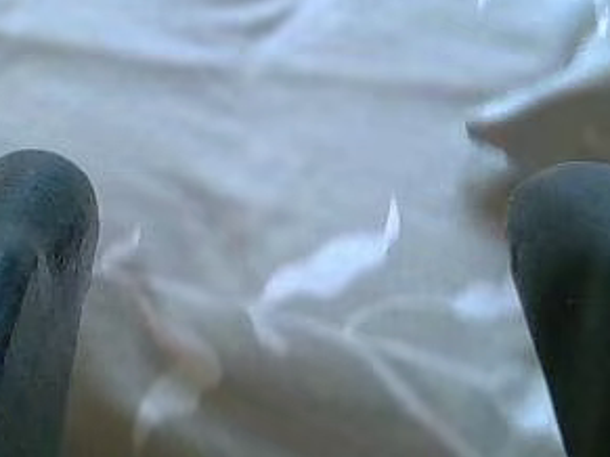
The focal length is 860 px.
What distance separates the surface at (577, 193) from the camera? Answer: 9.2 cm
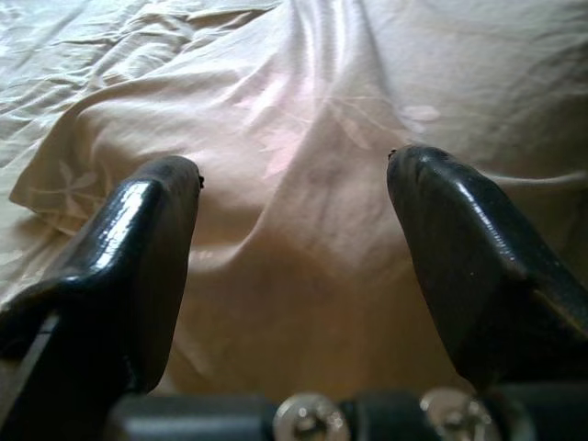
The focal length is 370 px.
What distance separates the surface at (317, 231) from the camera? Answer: 17.6 cm
